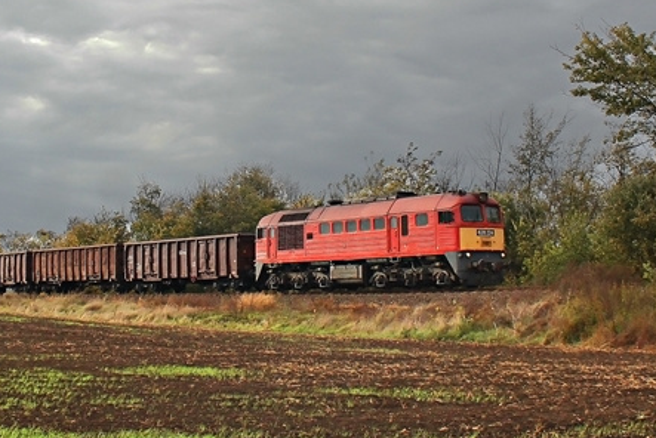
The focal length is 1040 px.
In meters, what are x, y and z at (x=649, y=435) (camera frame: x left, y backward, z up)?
(-2.58, -8.97, -1.75)

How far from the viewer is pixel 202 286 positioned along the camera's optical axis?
1813 inches

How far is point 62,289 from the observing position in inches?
2049

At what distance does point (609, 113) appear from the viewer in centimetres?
2520

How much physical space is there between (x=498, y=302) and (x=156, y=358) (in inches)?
469

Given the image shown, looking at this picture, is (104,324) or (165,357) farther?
(104,324)

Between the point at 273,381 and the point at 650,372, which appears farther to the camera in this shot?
the point at 650,372

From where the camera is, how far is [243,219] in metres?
69.7

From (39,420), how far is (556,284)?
25.2m

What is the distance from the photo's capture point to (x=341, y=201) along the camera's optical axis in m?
42.9

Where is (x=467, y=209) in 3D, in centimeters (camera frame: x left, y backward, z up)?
(-468, -3636, 36)

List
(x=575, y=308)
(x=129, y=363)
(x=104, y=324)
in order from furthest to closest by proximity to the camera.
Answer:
1. (x=104, y=324)
2. (x=575, y=308)
3. (x=129, y=363)

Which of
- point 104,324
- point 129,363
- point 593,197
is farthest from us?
point 593,197

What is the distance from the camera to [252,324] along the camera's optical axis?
96.1 ft

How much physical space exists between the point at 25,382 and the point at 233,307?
66.6ft

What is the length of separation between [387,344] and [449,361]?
5.40m

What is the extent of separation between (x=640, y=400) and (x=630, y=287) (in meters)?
12.7

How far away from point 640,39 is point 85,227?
2268 inches

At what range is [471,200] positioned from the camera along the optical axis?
121 ft

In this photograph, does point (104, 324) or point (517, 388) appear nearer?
point (517, 388)

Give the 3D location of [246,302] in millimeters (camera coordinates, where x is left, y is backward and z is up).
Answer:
(2502, -31726, -2525)

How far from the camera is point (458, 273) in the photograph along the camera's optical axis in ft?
118

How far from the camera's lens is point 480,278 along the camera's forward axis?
3680 cm
